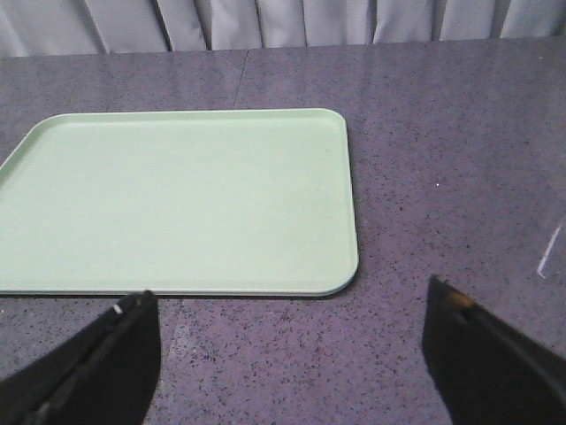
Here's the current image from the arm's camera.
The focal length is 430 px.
- The spot at column 433, row 340 further away than the green tray @ column 178, row 199? Answer yes or no.
- No
- How far from the camera would you say the spot at column 562, row 327 is (millimeters)? Reply in plain English.
- From the viewpoint of this photo, the spot at column 562, row 327 is 313 mm away.
- How much distance lies between the green tray @ column 178, row 199 and the spot at column 562, row 327, point to point (millimeters)? Reply in plain English.
- The real-world distance between the green tray @ column 178, row 199 and the spot at column 562, row 327 is approximately 337 mm.
- Tell me how far into the scene the spot at column 146, row 370 sits, measured from the camera. (in millimeters) Reply in plain English.
- The image puts the spot at column 146, row 370 at a depth of 106 mm.
- Please tell me the depth of the spot at column 254, row 46 as seen from the camera. (in millimeters) Reply in plain English.
- The spot at column 254, row 46 has a depth from the camera of 699 mm.
